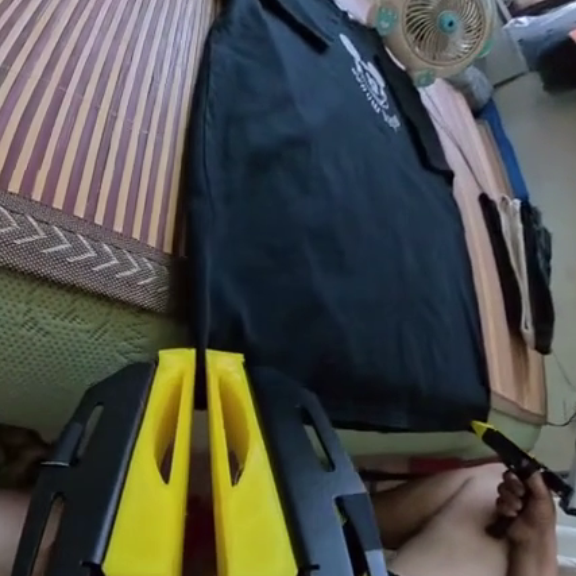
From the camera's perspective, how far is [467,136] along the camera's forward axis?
5.270ft

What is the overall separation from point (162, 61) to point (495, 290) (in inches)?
41.22

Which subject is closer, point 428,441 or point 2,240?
point 2,240

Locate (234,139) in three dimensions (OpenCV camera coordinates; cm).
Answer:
(-4.1, -12.8, 31.6)

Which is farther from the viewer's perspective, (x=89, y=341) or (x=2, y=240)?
(x=89, y=341)

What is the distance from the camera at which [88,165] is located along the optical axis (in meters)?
0.21

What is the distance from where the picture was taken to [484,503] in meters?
0.69

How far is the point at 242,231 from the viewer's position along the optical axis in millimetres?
297

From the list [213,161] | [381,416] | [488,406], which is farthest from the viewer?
[488,406]

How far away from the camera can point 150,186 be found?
0.24 m

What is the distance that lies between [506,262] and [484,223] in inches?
5.47

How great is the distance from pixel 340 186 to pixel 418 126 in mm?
515

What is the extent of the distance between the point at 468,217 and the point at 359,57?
51.8cm

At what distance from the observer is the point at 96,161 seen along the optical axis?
0.702ft

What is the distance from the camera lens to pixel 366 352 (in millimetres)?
417

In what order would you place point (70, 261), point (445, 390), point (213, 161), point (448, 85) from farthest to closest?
point (448, 85)
point (445, 390)
point (213, 161)
point (70, 261)

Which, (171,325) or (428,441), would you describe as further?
(428,441)

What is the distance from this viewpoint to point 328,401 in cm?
36.9

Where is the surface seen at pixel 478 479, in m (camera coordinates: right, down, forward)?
(0.462, 0.407, 0.764)

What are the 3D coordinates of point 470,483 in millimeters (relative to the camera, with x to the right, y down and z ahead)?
(441, 415, 762)

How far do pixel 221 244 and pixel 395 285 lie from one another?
0.30 metres

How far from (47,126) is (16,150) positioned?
2.9 cm

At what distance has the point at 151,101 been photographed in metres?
0.27
